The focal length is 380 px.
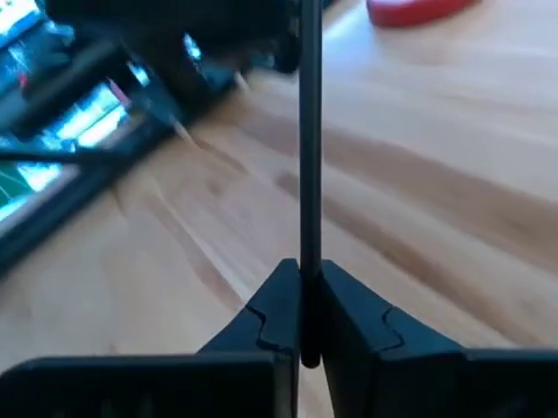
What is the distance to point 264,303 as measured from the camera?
75 mm

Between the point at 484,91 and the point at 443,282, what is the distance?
0.181 metres

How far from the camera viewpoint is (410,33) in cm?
41.6

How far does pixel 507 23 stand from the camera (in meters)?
0.353

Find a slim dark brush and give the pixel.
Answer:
(308, 138)

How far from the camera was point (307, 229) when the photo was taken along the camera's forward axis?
0.099 m

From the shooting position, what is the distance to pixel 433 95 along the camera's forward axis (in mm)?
332

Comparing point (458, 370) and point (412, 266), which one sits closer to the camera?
point (458, 370)

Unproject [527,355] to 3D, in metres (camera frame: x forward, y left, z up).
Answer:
(0.036, -0.024, -0.014)

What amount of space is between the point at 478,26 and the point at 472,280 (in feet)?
0.935

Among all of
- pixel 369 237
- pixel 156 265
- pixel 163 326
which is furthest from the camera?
pixel 156 265

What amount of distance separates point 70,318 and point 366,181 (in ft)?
0.973

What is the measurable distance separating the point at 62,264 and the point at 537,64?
0.499 metres

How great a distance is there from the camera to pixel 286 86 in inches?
18.16

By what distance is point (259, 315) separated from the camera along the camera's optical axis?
0.231ft

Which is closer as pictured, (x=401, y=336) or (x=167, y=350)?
(x=401, y=336)

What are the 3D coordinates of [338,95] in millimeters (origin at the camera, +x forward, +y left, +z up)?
(398, -63, 120)

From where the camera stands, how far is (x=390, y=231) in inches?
10.21
